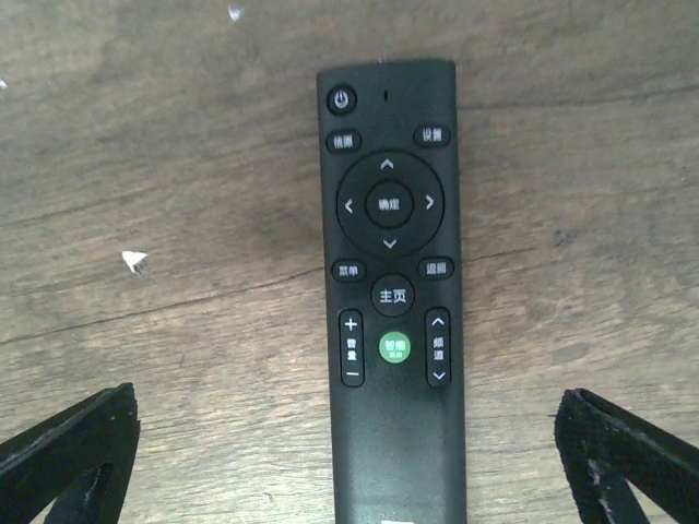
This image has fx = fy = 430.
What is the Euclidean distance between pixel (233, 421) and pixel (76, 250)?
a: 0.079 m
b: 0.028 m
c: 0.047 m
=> a
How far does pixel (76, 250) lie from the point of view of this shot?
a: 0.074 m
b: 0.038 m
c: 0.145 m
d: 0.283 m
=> c
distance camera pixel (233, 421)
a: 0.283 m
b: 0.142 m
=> b
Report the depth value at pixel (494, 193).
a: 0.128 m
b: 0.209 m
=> a
